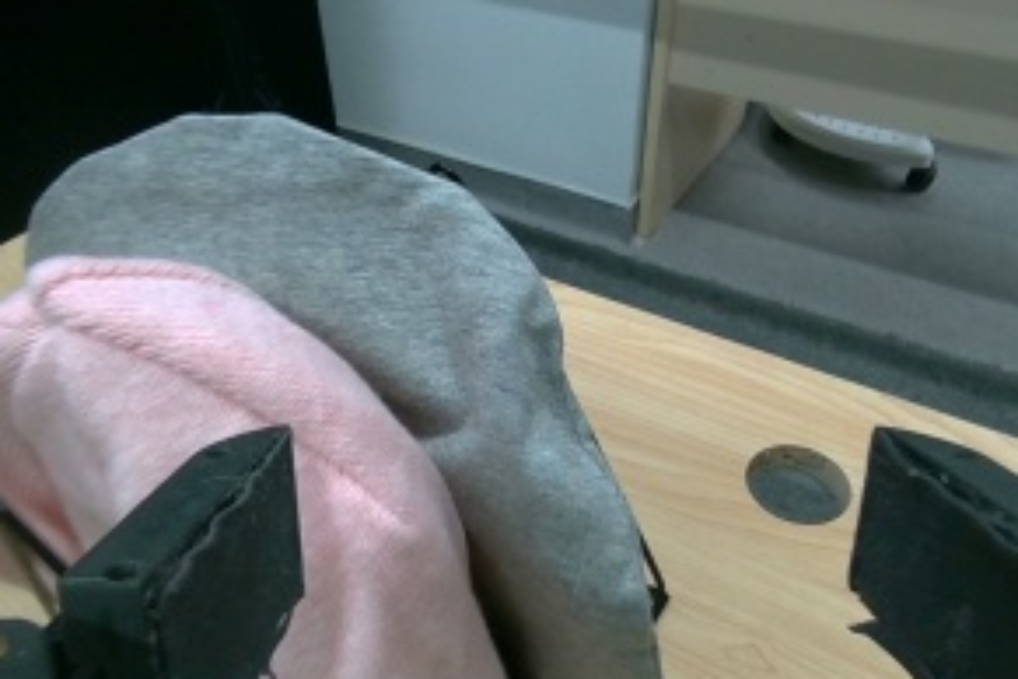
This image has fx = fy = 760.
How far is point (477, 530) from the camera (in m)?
0.19
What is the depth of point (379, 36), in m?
1.56
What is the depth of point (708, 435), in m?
0.39
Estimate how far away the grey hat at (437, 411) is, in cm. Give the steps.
Physical span ≈ 16.6 cm
Endpoints: (151, 133), (653, 621)
Apparent span = sqrt((653 - 151)^2 + (621 - 133)^2) = 700 px
Distance = focal length * physical span / apparent span = 760 * 16.6 / 700 = 18.0 cm
